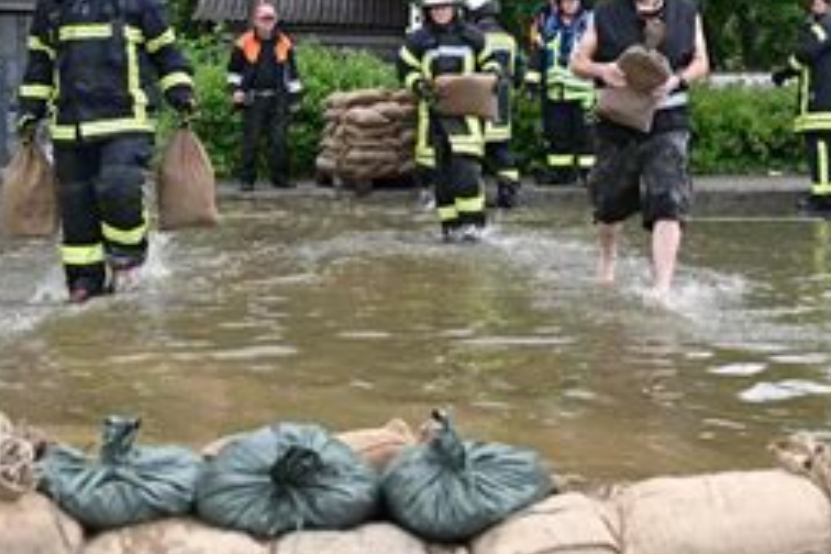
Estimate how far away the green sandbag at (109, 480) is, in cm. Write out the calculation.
Edges: (36, 473), (200, 473)
Actual size ≈ 36.3 cm
Size in the image = 200 - 36 = 164 px
Focal length ≈ 1690 px
Depth = focal length * actual size / size in the image = 1690 * 36.3 / 164 = 374.1 cm
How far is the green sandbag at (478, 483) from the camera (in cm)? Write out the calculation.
Edges: (401, 449), (530, 506)
Actual size ≈ 30.9 cm
Size in the image = sqrt((530 - 401)^2 + (506 - 449)^2) = 141 px
Depth = focal length * actual size / size in the image = 1690 * 30.9 / 141 = 370.4 cm
